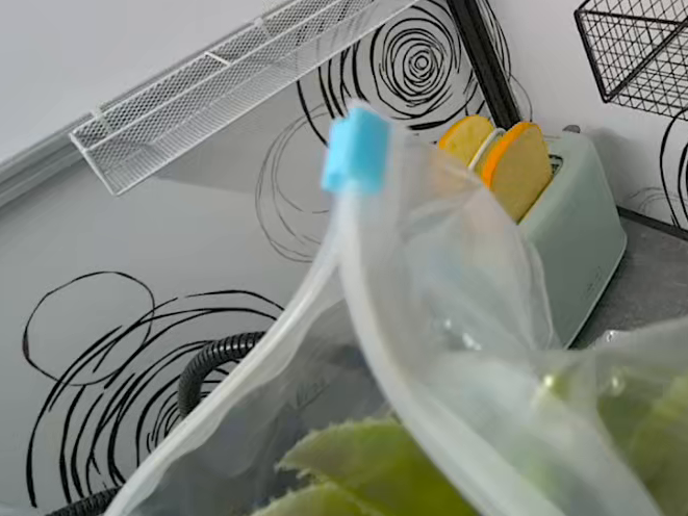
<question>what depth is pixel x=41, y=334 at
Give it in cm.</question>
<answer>86.5</answer>
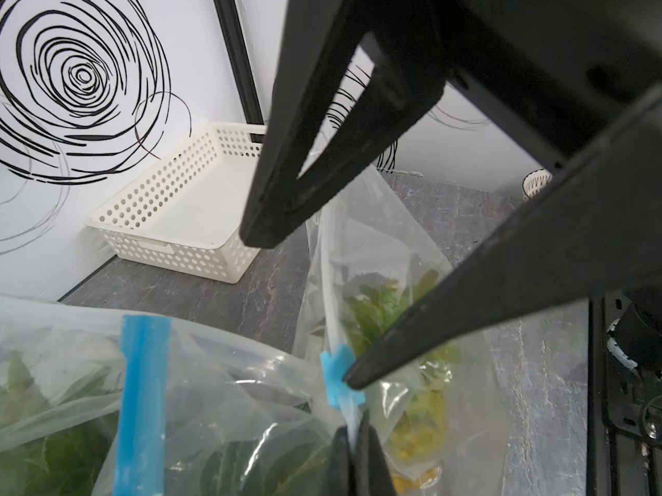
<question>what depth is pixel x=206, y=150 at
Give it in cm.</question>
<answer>76.9</answer>
